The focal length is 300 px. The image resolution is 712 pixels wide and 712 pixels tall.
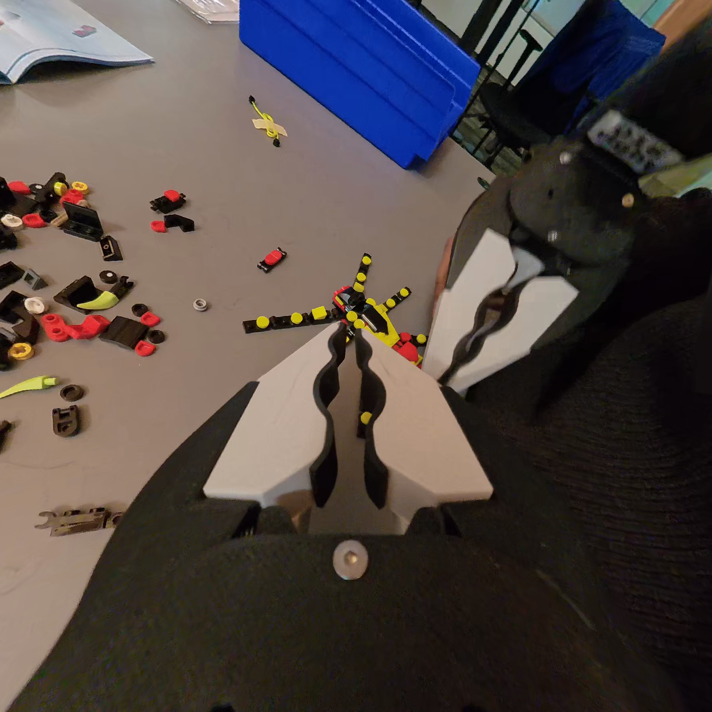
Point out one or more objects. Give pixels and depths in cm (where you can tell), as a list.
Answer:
- grey round stud (200, 305): 19.4 cm
- half-built lego model (362, 304): 23.1 cm
- blue bin (346, 69): 35.7 cm
- yellow string (267, 123)
- booklet (58, 38): 23.3 cm

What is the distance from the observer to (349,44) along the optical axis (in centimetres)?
33.9

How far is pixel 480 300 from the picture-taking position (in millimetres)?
168

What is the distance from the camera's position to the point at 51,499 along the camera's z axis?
0.125 m

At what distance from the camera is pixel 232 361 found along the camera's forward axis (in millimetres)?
186

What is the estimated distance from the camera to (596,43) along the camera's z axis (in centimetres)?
165.0

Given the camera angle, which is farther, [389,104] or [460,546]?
[389,104]

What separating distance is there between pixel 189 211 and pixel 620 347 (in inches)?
12.83

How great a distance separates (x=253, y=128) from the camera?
0.309 m

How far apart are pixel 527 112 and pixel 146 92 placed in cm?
250.7

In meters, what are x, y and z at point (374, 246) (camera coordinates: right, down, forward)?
(0.019, -0.111, 0.303)

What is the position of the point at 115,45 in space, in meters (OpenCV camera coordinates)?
(-0.220, -0.284, 0.273)

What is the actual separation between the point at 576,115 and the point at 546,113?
0.172 metres

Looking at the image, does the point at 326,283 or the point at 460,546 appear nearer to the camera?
the point at 460,546

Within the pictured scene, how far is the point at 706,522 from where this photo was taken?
137 mm

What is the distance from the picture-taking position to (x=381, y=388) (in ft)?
0.319

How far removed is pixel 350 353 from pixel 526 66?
5.873 m

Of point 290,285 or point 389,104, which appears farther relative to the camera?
point 389,104
